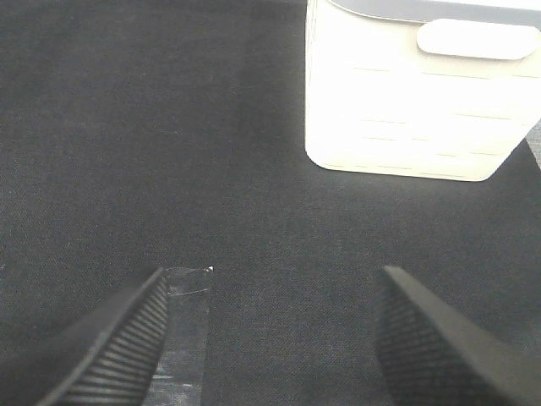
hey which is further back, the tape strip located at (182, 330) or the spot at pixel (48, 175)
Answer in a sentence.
The spot at pixel (48, 175) is more distant.
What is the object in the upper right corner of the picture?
It looks like a pale plastic bin or container with a grey rim and an opening in its side.
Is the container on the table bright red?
No, it's cream or off-white.
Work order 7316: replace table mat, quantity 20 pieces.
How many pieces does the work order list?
The work order lists 20 pieces.
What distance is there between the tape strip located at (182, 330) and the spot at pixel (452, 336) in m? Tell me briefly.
Roughly 0.316 m in a straight line.
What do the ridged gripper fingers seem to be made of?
They seem to be made of dark rubber or soft plastic.
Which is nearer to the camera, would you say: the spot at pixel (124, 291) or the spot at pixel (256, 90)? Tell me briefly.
Going with the spot at pixel (124, 291).
